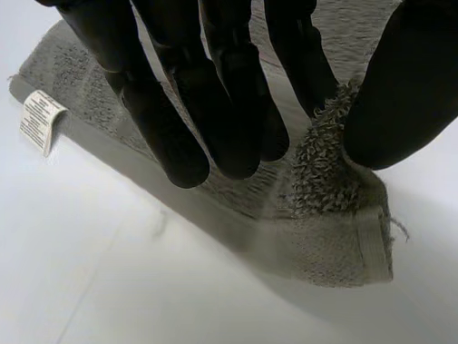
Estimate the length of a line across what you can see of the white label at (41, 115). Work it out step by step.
Physical span: about 4.0 cm
Opposite edges: (31, 141), (49, 97)
Span in the image = sqrt((49 - 31)^2 + (141 - 97)^2) = 48 px
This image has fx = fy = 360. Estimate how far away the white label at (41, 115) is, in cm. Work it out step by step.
Distance from the camera = focal length * physical span / span in the image = 360 * 4.0 / 48 = 30.0 cm
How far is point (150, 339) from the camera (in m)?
0.200
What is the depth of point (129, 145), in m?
0.248
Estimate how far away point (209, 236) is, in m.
0.206
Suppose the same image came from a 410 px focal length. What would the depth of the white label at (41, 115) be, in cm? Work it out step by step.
Distance from the camera = focal length * physical span / span in the image = 410 * 4.0 / 48 = 34.2 cm
